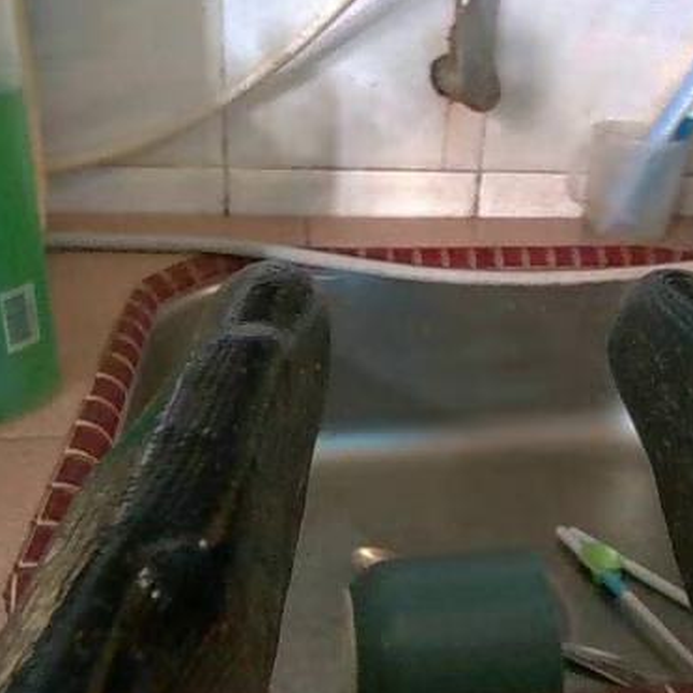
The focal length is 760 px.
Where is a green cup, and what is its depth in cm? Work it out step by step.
Position in the image: (460, 628)
Edge pixels: (355, 632), (564, 623)
Span in the image = √((564 − 355)² + (632 − 623)²) = 209 px
Physical span ≈ 9.5 cm
Distance from the camera = focal length × physical span ÷ span in the image = 760 × 9.5 ÷ 209 = 34.5 cm
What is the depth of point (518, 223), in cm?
58.7
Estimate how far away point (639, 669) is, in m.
0.400
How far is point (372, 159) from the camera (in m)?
0.560
